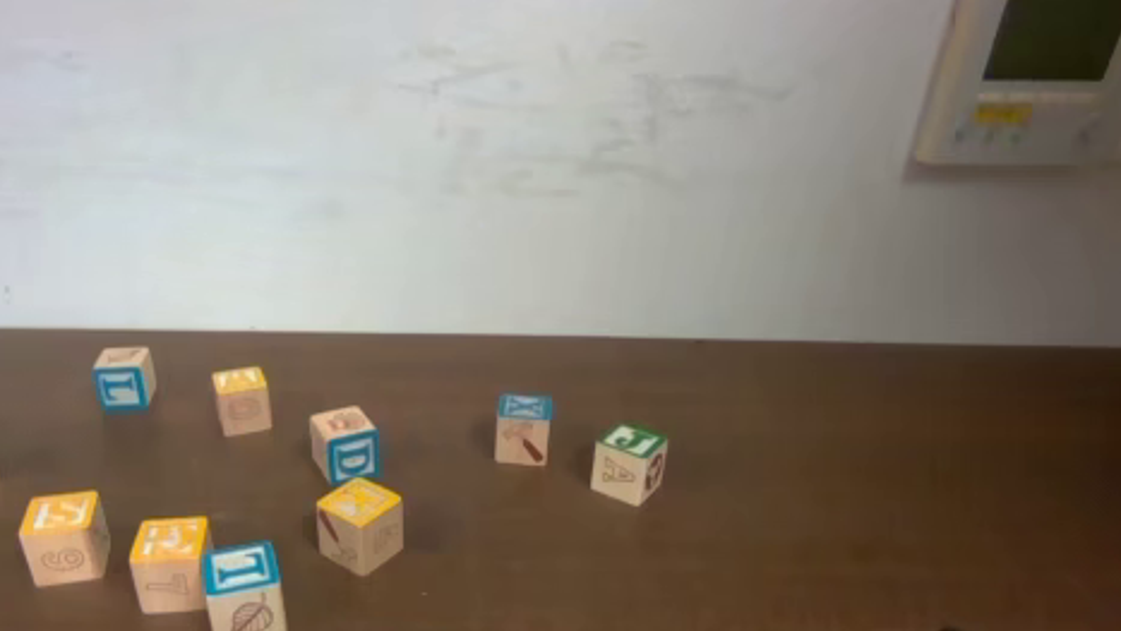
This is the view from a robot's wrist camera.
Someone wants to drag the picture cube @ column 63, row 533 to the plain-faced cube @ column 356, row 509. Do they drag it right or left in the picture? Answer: right
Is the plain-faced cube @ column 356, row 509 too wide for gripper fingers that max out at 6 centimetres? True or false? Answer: false
